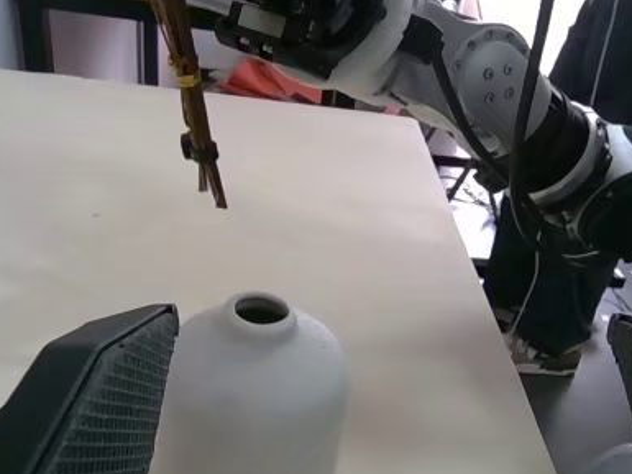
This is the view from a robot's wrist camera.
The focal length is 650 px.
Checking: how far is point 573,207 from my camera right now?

14.9 in

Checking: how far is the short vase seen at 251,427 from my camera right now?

8.3 in

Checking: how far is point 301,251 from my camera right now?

17.5 in

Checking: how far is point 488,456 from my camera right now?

11.4 in

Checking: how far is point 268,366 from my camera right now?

8.4 in

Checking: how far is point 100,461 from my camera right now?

2.8 in

